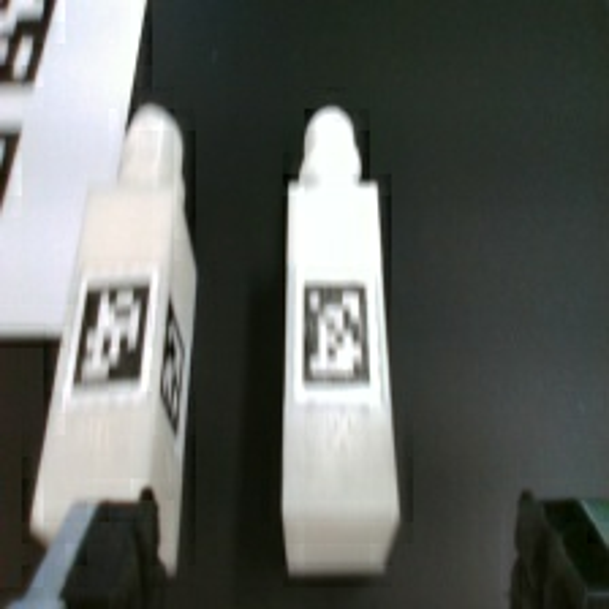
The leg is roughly 2.8 centimetres across.
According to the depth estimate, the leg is 12.4 centimetres from the camera.
